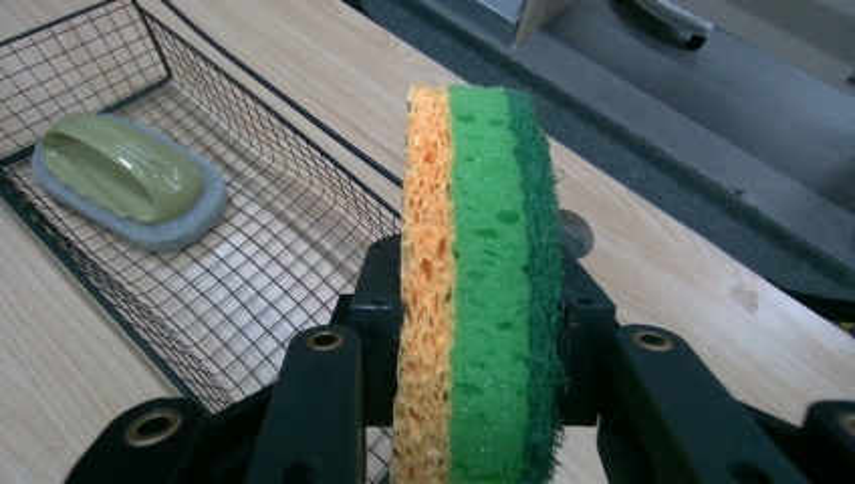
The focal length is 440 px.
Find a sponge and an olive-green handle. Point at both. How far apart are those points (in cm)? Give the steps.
Sponge: pixel (476, 420), depth ≈ 6.4 cm
Olive-green handle: pixel (119, 166), depth ≈ 28.7 cm
Gap in the image plane ≈ 22.3 cm
Depth gap = 28.7 - 6.4 = 22.3 cm
Total distance = sqrt(gap in the image plane^2 + depth gap^2) = sqrt(22.3^2 + 22.3^2) = 31.5 cm
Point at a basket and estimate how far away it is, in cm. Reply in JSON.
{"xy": [212, 303], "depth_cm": 29.7}
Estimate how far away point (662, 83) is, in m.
1.402
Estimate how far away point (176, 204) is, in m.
0.299
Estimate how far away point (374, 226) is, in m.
0.343
